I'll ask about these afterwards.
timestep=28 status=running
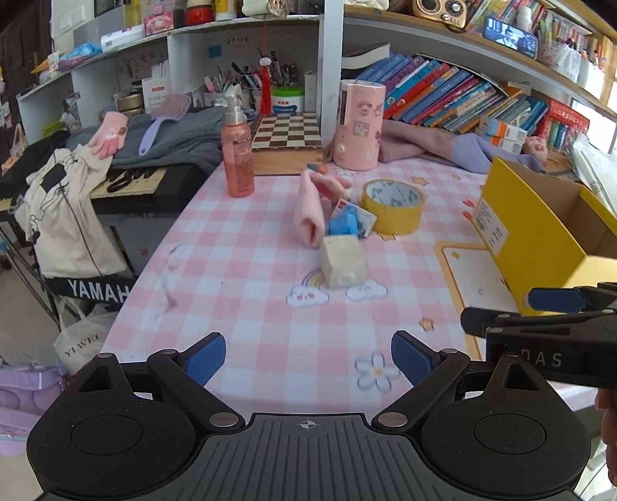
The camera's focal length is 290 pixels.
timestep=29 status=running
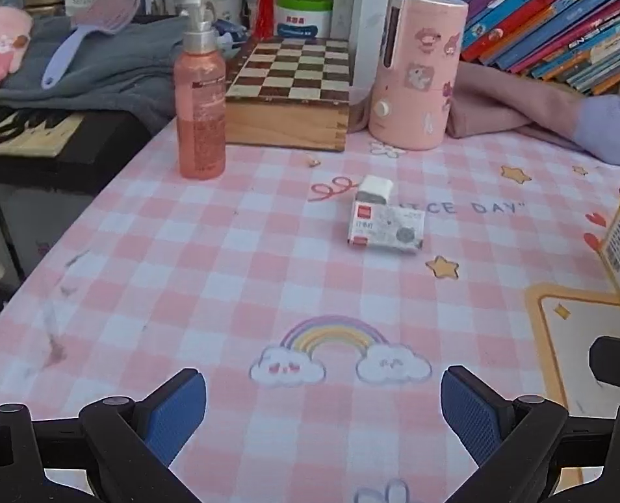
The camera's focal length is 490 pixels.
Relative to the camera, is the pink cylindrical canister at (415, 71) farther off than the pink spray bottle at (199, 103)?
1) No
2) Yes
2
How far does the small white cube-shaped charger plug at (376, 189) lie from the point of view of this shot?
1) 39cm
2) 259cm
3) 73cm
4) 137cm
1
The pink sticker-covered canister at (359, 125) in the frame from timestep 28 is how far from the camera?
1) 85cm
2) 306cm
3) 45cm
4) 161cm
3
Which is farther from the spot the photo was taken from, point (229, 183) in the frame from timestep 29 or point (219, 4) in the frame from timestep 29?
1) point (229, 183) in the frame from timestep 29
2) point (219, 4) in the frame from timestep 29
2
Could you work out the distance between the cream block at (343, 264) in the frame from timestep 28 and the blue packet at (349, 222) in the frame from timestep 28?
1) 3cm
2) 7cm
2
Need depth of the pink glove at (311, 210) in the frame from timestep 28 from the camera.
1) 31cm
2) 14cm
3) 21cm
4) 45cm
1
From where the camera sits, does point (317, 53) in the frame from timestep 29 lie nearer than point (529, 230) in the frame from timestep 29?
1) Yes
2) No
2
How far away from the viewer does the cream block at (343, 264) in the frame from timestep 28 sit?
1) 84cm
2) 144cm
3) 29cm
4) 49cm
3
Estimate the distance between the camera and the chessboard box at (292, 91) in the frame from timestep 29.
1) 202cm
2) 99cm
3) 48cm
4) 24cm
3
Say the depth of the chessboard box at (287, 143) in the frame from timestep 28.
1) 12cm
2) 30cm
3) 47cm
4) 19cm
3
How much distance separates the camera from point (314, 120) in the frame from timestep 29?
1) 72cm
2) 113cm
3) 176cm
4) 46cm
4
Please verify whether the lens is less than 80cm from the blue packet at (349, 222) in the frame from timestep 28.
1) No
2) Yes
2
